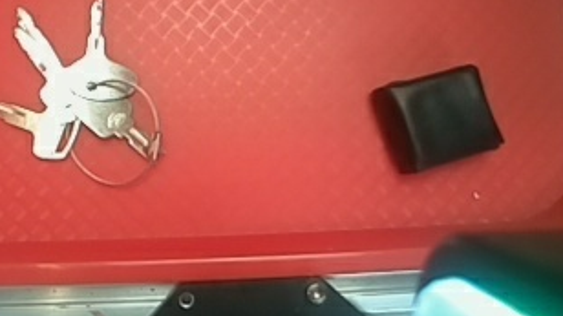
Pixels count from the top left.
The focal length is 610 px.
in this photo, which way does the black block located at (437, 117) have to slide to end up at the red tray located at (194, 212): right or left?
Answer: left
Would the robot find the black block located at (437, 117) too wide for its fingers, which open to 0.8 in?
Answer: Yes
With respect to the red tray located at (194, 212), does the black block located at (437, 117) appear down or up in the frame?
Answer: up
